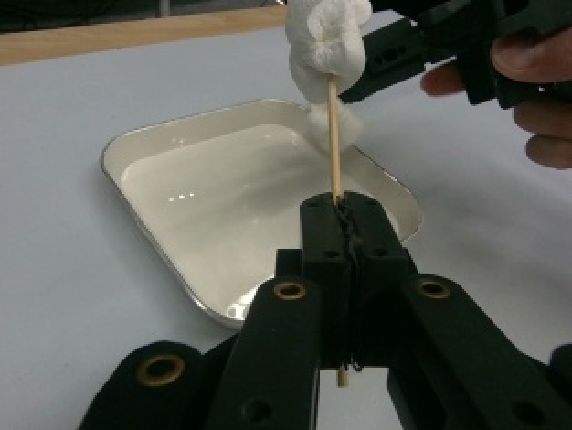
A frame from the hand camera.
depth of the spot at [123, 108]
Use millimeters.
Roughly 292 mm from the viewpoint.

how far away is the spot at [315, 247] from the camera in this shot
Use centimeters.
About 7.6 cm.

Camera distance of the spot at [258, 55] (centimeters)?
It's roughly 39.1 cm from the lens.

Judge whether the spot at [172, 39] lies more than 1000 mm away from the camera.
no

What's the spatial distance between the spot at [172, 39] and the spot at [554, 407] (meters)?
Close to 0.461 m.

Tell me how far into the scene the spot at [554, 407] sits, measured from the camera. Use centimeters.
It's 4.3 cm away.

